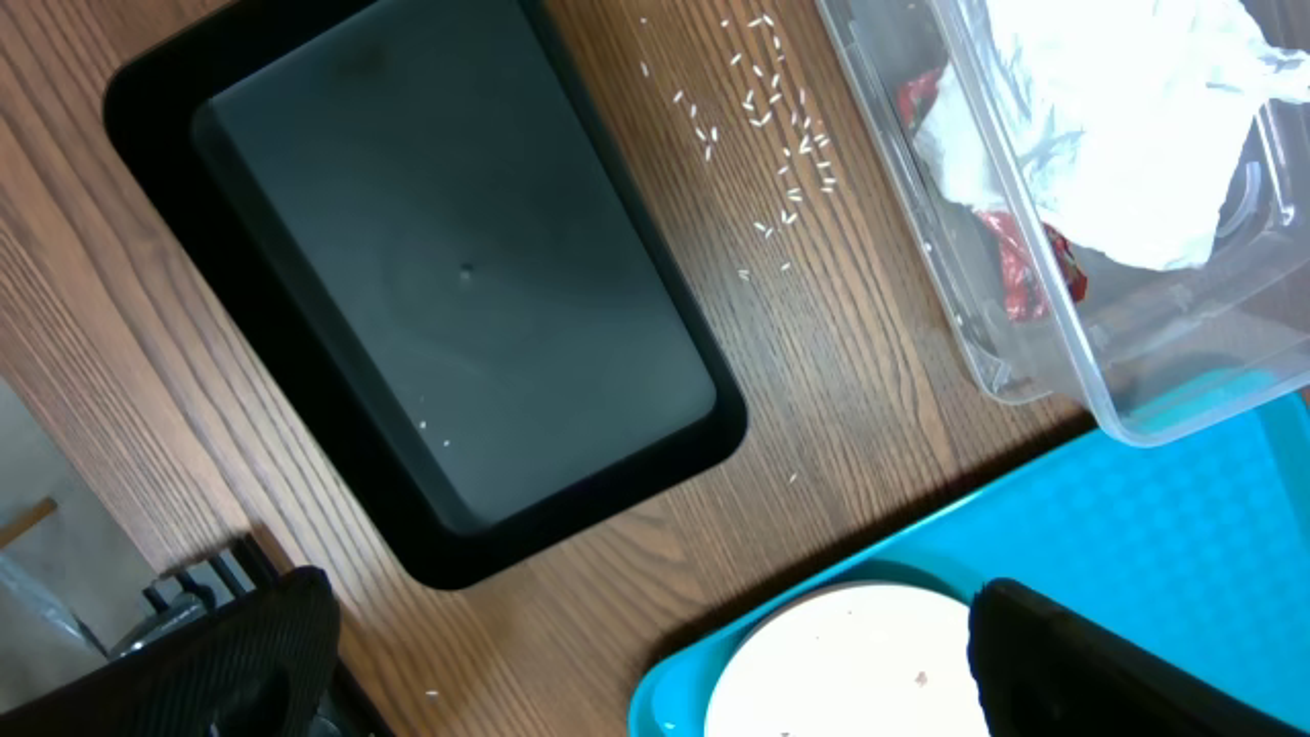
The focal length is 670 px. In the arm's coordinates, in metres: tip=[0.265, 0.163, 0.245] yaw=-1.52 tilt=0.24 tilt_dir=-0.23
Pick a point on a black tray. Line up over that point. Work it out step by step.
Black tray: at (602, 365)
Spot straight below the gripper: (623, 328)
Gap right in the picture ≈ -0.011 m
Gap up in the picture ≈ -0.019 m
Picture right, in the arm's axes = (cos(yaw), sin(yaw)) = (cos(-1.52), sin(-1.52)) = (0.051, -0.999)
Picture up, in the arm's axes = (-sin(yaw), cos(yaw)) = (0.999, 0.051)
Move = gap right * picture right + gap up * picture up = -0.011 * (0.051, -0.999) + (-0.019) * (0.999, 0.051) = (-0.020, 0.010) m
New position = tip + move = (0.265, 0.163) + (-0.020, 0.010) = (0.245, 0.173) m
Distance to move = sqrt((-0.020)^2 + 0.010^2) = 0.022 m
Lined up to begin with (within 0.02 m)? 0.022 >= 0.02, so no
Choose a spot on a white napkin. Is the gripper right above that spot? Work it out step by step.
White napkin: at (1130, 80)
Spot straight below the gripper: (623, 328)
Gap right in the picture ≈ 0.210 m
Gap up in the picture ≈ 0.112 m
Picture right, in the arm's axes = (cos(yaw), sin(yaw)) = (cos(-1.52), sin(-1.52)) = (0.051, -0.999)
Picture up, in the arm's axes = (-sin(yaw), cos(yaw)) = (0.999, 0.051)
Move = gap right * picture right + gap up * picture up = 0.210 * (0.051, -0.999) + 0.112 * (0.999, 0.051) = (0.123, -0.204) m
New position = tip + move = (0.265, 0.163) + (0.123, -0.204) = (0.388, -0.041) m
Distance to move = sqrt(0.123^2 + (-0.204)^2) = 0.238 m
Lined up (within 0.02 m)? 0.238 >= 0.02, so no
